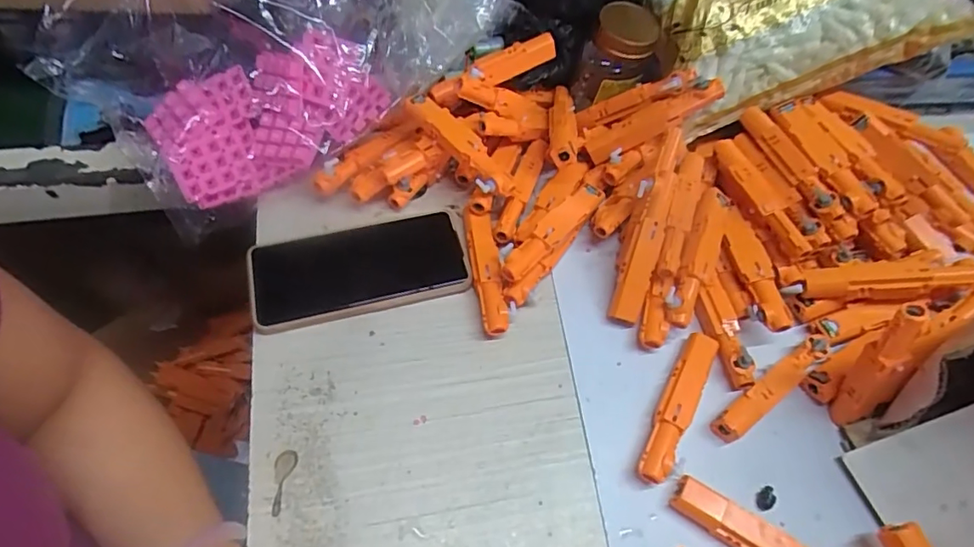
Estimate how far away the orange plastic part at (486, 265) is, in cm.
41.7
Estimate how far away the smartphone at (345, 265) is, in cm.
40.9
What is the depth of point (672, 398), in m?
0.361
